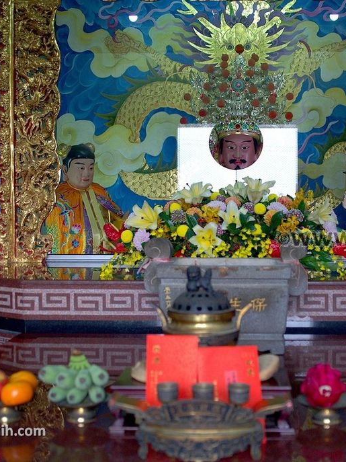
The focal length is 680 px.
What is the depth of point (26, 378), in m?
1.867
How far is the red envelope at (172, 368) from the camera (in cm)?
171.9
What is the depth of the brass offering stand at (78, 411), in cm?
183.1
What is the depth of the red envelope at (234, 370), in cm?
171.9
